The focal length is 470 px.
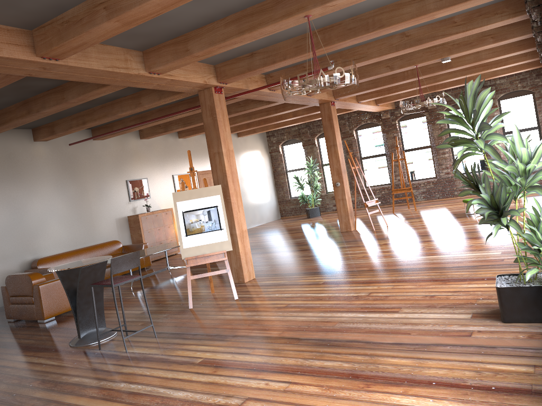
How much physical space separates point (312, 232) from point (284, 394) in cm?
879

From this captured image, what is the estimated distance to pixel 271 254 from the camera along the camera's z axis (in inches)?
378

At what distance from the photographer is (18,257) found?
30.2ft

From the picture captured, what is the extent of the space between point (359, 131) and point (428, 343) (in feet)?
41.4

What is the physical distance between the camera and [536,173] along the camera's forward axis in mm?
3644

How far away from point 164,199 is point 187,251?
6.60m

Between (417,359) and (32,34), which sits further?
(32,34)

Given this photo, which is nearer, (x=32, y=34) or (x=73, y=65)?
(x=32, y=34)

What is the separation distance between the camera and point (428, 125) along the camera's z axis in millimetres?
14594

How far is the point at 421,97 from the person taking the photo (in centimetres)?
817

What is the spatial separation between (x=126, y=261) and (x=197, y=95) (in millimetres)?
4950

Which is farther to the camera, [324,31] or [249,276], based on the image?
[249,276]

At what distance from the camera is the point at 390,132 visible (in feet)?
49.8

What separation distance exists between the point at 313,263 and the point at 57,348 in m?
4.07

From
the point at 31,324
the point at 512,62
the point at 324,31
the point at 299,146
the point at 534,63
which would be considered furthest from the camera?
the point at 299,146

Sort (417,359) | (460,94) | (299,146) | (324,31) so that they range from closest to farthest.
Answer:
(417,359), (460,94), (324,31), (299,146)

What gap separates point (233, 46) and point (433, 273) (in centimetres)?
373

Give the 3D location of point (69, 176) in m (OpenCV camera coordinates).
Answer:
(-4.46, -0.10, 10.39)

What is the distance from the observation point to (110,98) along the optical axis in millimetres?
8192

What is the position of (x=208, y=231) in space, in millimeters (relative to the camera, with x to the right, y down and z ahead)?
(-869, 700, 6499)

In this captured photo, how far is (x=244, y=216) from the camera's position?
7.48 meters

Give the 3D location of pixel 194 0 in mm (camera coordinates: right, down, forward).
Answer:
(-754, -1789, 4625)

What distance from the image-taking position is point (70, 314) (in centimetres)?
714
